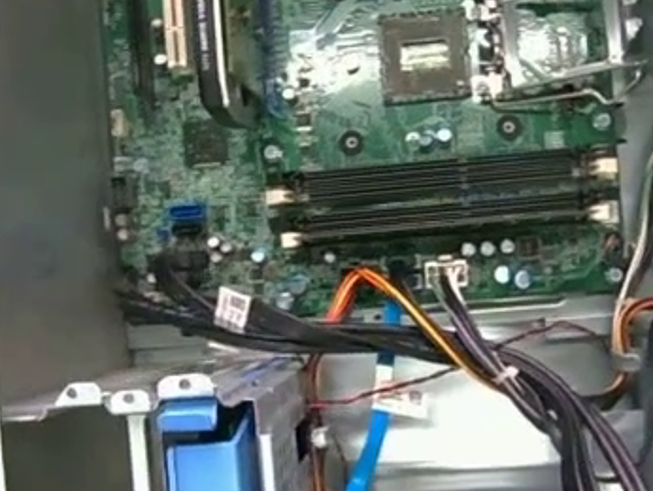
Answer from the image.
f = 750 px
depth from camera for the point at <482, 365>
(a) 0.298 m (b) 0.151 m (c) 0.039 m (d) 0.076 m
a
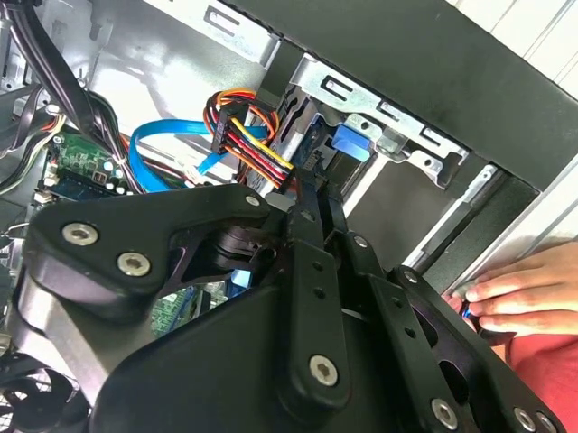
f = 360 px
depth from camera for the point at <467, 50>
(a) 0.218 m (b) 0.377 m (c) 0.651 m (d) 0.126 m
d
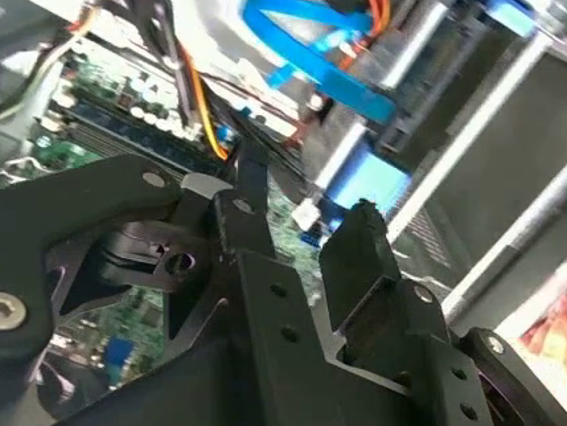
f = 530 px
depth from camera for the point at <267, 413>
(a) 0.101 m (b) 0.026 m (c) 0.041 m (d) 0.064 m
d
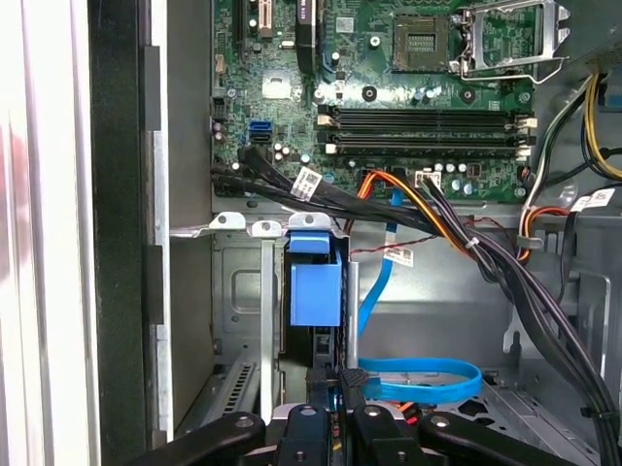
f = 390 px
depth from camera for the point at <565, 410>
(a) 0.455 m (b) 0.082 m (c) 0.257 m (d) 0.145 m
c
